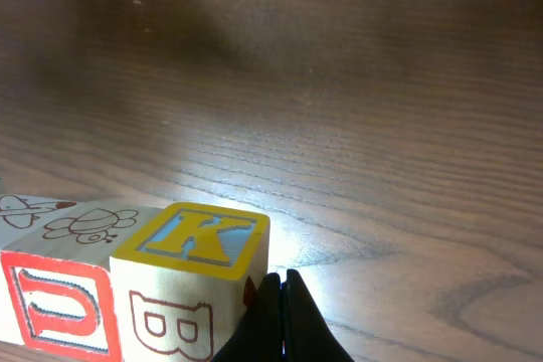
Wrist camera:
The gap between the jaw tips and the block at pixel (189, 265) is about 3.1 centimeters.
